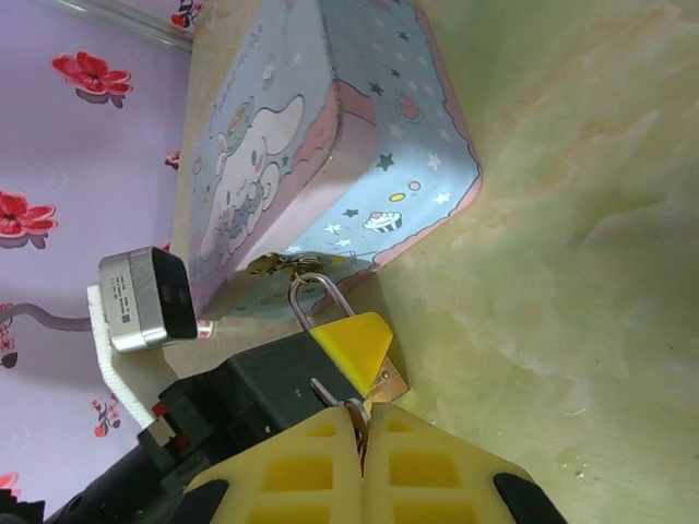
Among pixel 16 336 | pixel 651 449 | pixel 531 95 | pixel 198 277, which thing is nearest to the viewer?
pixel 651 449

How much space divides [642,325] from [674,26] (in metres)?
0.091

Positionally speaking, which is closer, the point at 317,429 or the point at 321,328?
the point at 317,429

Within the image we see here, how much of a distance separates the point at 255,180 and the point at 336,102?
0.068 m

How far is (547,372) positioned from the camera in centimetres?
14.7

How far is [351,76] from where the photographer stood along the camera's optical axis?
0.151 metres

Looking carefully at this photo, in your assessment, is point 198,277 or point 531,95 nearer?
point 531,95

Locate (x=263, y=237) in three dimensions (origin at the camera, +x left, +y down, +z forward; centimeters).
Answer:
(3.8, -1.1, 18.0)

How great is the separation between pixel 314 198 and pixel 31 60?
0.782 metres

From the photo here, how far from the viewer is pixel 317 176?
14.9 cm

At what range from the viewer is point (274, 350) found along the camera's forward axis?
0.170 metres

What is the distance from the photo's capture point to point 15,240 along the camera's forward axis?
643 millimetres

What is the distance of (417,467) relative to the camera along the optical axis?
0.238 feet

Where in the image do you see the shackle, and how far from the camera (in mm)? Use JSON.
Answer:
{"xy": [318, 298], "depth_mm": 263}

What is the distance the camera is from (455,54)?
0.203 meters

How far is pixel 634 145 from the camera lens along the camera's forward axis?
5.21 inches

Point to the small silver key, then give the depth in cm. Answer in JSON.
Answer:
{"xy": [355, 413], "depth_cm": 8.6}

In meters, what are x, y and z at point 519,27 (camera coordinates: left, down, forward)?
(-0.069, -0.097, 0.174)

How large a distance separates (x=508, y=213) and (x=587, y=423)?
0.260 ft
